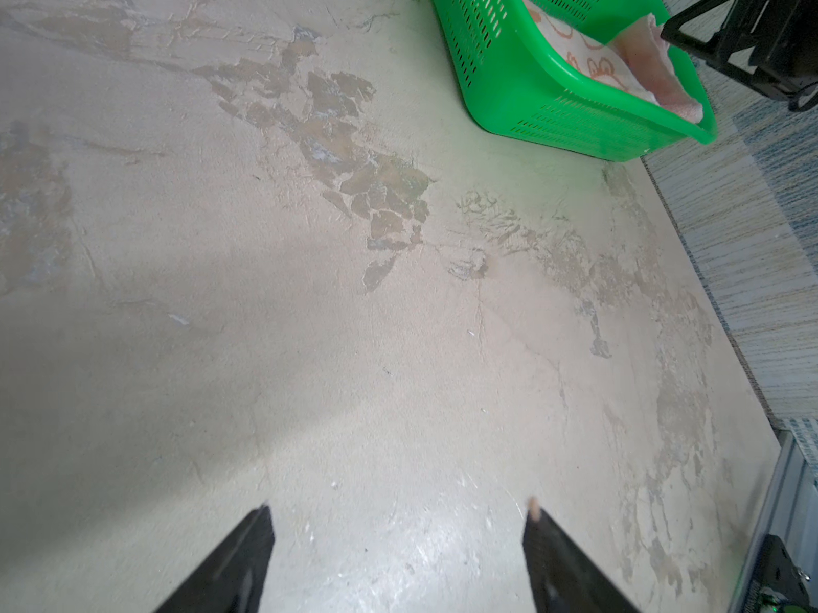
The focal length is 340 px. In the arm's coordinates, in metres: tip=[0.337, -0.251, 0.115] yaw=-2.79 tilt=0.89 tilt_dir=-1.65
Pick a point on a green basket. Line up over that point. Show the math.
Green basket: pixel (528, 96)
Where the gripper would land: (303, 458)
Offset right in the picture ~ 0.158 m
Offset up in the picture ~ 0.262 m
Picture right, in the arm's axes = (cos(yaw), sin(yaw)) = (cos(-2.79), sin(-2.79)) = (-0.939, -0.344)
Picture up, in the arm's axes = (-sin(yaw), cos(yaw)) = (0.344, -0.939)
Move = offset right * picture right + offset up * picture up = 0.158 * (-0.939, -0.344) + 0.262 * (0.344, -0.939) = (-0.058, -0.300) m
Goal = tip + move = (0.337, -0.251) + (-0.058, -0.300) = (0.279, -0.551) m
Length of the move = sqrt((-0.058)**2 + (-0.300)**2) = 0.306 m
Lined up already (within 0.02 m)? 0.306 >= 0.02, so no
